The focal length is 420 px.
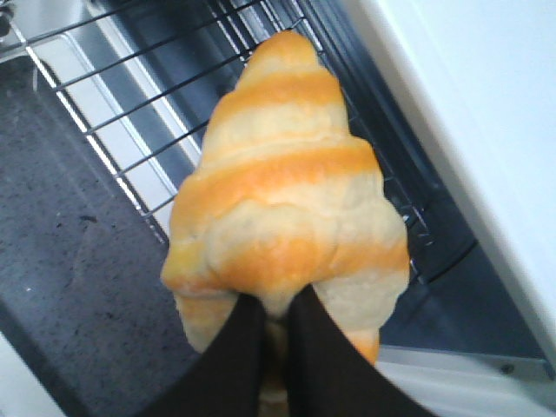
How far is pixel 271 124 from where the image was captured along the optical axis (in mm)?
118

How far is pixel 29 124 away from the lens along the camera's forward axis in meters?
0.25

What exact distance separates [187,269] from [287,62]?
6.8 centimetres

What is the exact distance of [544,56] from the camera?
0.20 metres

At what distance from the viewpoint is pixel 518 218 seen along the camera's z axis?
0.494ft

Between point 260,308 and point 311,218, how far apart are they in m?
0.03

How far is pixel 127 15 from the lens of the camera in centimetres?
25.9

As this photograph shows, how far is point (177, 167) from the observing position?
256 millimetres

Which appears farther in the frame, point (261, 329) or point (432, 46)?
point (432, 46)

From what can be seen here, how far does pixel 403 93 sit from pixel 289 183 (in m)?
0.06

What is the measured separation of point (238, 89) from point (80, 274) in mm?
174

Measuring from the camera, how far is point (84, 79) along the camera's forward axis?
23.8 cm

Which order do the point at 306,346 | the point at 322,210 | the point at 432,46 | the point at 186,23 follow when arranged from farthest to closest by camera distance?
the point at 186,23 → the point at 432,46 → the point at 322,210 → the point at 306,346

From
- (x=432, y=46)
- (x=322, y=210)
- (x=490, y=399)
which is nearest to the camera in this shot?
(x=322, y=210)

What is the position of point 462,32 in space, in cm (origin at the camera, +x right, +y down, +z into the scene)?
(6.6, -6.0, 15.5)

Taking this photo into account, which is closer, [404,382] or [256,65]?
[256,65]

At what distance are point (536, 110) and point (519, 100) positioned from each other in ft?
0.04

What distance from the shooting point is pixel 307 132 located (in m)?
0.12

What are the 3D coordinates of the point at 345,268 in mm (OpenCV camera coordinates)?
(17, 19, 114)

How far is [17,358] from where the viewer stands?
0.633 ft

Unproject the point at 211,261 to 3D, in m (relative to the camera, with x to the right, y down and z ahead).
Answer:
(-0.017, 0.015, 0.107)

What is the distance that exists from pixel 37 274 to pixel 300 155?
19.3 centimetres

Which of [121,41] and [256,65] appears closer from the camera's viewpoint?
[256,65]
